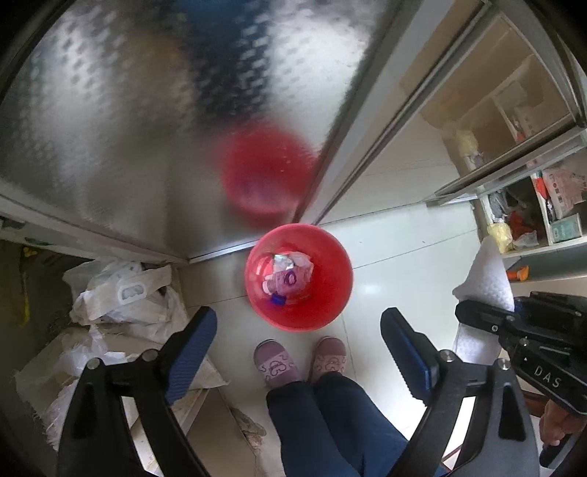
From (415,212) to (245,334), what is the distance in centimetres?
69.3

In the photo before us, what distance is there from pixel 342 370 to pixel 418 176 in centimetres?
54.2

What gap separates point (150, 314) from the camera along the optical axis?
401 mm

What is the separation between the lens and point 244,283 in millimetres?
595

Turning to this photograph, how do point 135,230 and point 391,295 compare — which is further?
point 391,295

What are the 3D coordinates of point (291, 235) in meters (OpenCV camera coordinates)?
(-0.010, -0.022, 0.454)

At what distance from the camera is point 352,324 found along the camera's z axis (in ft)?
2.043

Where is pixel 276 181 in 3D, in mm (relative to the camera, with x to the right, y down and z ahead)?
(-23, -73, 241)

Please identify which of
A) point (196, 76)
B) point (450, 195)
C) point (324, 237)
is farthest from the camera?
point (450, 195)

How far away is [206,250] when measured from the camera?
1.650 ft

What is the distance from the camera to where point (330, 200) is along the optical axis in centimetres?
39.4

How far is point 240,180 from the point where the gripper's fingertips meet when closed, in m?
0.143

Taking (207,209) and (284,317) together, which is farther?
(284,317)

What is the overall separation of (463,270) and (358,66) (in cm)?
92.8

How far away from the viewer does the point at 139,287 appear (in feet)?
1.195

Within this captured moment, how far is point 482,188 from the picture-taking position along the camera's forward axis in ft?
2.030

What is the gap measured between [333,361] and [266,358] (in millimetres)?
185

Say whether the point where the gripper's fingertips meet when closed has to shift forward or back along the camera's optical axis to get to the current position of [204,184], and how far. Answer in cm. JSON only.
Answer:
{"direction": "forward", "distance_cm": 6.7}

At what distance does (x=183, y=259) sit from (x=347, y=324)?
490 millimetres

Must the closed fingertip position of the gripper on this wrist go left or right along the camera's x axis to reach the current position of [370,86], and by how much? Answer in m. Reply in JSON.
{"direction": "right", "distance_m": 0.046}

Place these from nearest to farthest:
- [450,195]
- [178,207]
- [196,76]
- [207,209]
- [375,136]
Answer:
[196,76] < [375,136] < [178,207] < [207,209] < [450,195]

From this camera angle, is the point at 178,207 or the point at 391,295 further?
the point at 391,295

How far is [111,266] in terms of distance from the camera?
30.2 centimetres

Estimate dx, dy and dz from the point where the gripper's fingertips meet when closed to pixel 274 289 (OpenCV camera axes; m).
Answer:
(-0.055, 0.074, 0.429)

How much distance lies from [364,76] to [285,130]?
2.79 inches

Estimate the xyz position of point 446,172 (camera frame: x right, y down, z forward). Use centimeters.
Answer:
(30.9, -15.3, 36.5)

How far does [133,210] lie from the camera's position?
18.7 centimetres
